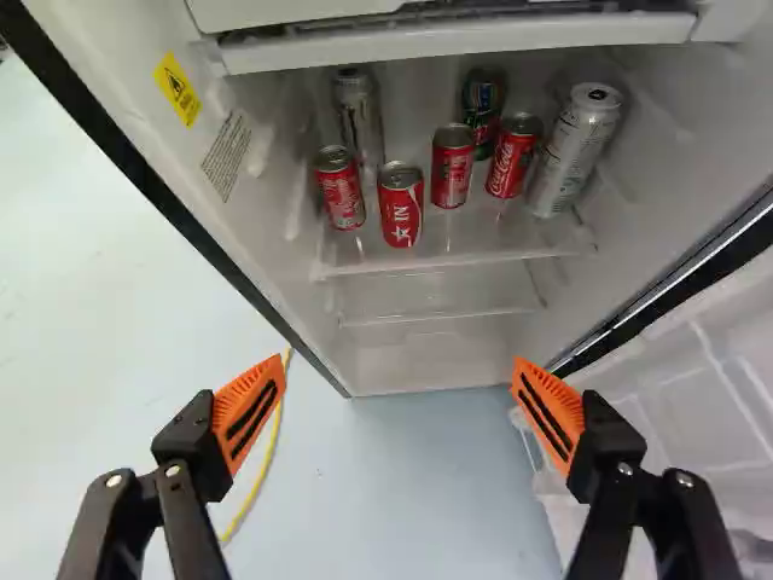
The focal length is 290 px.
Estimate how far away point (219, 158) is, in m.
0.208
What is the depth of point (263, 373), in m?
0.156
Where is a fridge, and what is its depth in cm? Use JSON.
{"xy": [256, 96], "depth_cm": 26.9}
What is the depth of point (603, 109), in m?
0.300
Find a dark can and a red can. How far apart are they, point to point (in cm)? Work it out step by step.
Dark can: pixel (336, 175), depth ≈ 35.7 cm
Red can: pixel (401, 180), depth ≈ 33.6 cm
Gap across the image ≈ 8.2 cm
Depth gap = 35.7 - 33.6 = 2.1 cm
Total distance = sqrt(gap across the image^2 + depth gap^2) = sqrt(8.2^2 + 2.1^2) = 8.5 cm
